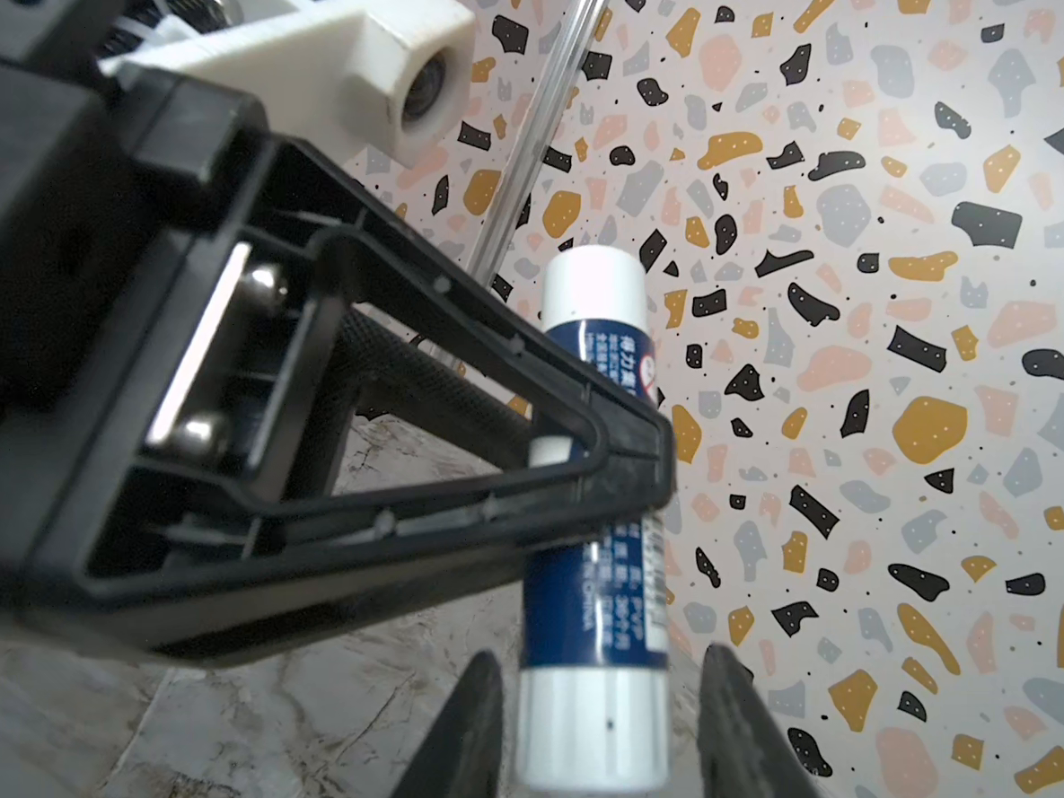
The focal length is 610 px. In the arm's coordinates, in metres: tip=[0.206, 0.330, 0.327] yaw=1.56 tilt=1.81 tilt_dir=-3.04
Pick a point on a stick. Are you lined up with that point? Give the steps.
Stick: pixel (594, 714)
Where the gripper would land if lowered straight down: (595, 679)
Offset right in the picture ≈ 0.000 m
Offset up in the picture ≈ -0.007 m
Picture right, in the arm's axes = (cos(yaw), sin(yaw)) = (cos(1.56), sin(1.56)) = (0.011, 1.000)
Picture up, in the arm's axes = (-sin(yaw), cos(yaw)) = (-1.000, 0.011)
Move = offset right × picture right + offset up × picture up = 0.000 × (0.011, 1.000) + (-0.007) × (-1.000, 0.011) = (0.007, 0.000) m
Target = tip + move = (0.206, 0.330) + (0.007, 0.000) = (0.213, 0.330) m
Length of the move = √(0.007² + 0.000²) = 0.007 m
Lined up (within 0.02 m)? 0.007 < 0.02, so yes
